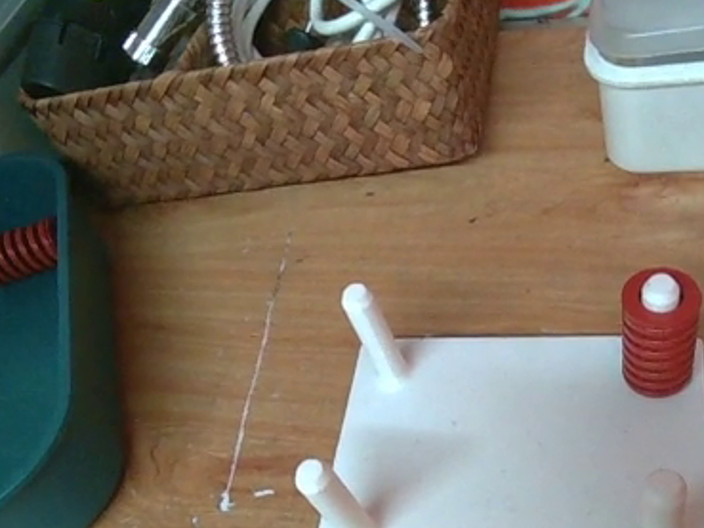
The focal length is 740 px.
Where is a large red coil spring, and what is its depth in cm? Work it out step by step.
Position in the image: (657, 340)
Opposite edges: (622, 332), (697, 332)
Size in pixels = 697 − 622 = 75 px
Actual size ≈ 2.8 cm
Depth = focal length × actual size / size in pixels = 740 × 2.8 / 75 = 27.6 cm
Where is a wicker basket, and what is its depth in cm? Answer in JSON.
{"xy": [369, 107], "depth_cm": 39.7}
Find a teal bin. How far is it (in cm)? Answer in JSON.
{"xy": [46, 445], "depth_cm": 30.4}
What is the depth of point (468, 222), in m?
0.41
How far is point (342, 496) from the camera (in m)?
0.27
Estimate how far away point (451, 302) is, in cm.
38.6
